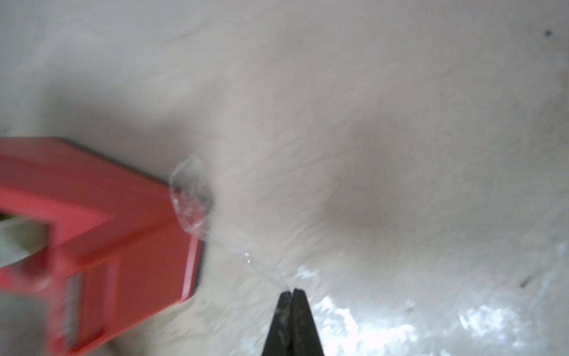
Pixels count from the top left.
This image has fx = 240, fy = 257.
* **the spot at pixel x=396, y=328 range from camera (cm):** 11.6
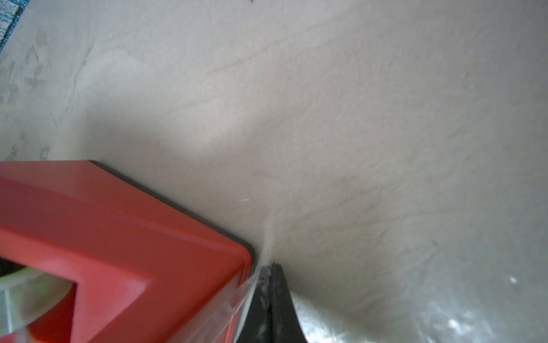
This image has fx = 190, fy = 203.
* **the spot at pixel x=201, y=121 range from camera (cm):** 10.4
